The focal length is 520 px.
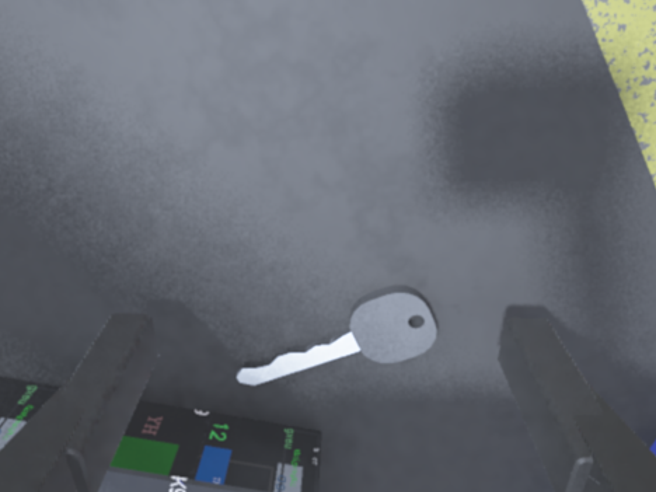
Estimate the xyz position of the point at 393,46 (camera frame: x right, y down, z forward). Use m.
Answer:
(0.013, -0.039, 0.101)

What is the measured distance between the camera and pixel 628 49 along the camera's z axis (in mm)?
101

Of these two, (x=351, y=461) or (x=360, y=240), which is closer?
(x=360, y=240)

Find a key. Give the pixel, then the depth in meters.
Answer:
(366, 334), 0.129 meters

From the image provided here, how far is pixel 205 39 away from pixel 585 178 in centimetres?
8.4

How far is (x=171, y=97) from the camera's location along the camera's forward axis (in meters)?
0.11

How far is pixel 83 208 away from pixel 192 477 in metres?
0.07

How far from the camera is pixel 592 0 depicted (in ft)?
0.32

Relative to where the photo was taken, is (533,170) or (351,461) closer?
(533,170)

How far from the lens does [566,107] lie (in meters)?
0.11

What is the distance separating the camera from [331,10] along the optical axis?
9.9 centimetres

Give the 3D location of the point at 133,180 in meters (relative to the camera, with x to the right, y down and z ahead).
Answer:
(-0.044, -0.015, 0.116)

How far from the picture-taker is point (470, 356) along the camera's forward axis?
135 millimetres

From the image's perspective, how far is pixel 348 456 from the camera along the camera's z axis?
0.15 meters

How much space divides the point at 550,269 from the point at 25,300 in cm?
13.1

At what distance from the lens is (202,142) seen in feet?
0.36

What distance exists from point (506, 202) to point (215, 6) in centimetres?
7.3
